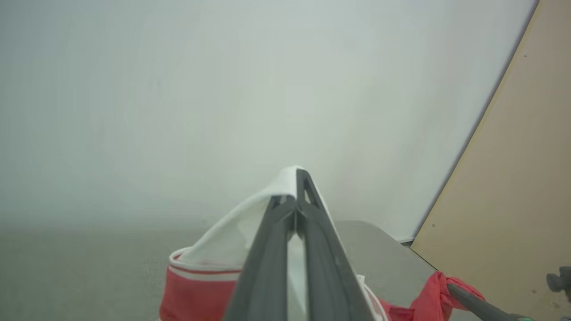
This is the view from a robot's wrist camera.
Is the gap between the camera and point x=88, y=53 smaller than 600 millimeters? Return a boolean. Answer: True
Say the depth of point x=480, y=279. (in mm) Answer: 1061
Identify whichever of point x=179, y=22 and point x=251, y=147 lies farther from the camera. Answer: point x=251, y=147
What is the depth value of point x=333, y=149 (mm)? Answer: 758
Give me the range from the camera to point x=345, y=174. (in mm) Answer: 836
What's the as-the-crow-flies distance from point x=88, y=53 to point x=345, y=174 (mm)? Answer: 793
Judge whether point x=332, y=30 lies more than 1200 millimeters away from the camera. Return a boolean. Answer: False
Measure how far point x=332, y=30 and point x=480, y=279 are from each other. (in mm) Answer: 1396
